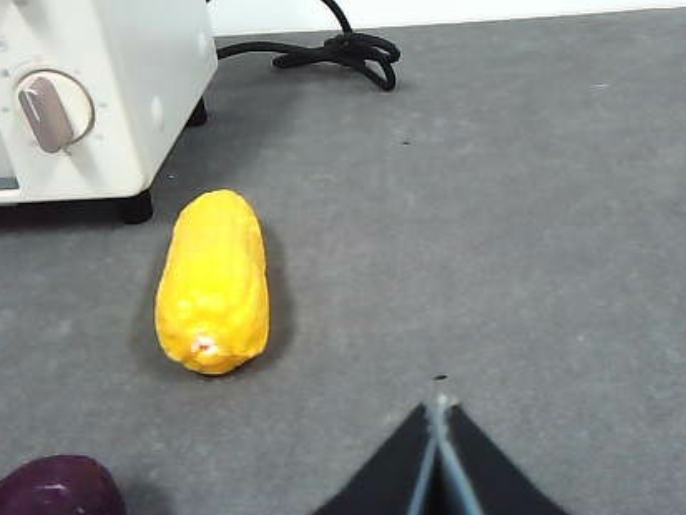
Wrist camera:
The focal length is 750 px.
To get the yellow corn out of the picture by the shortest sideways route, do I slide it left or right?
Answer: left
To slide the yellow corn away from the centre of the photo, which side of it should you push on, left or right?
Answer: right
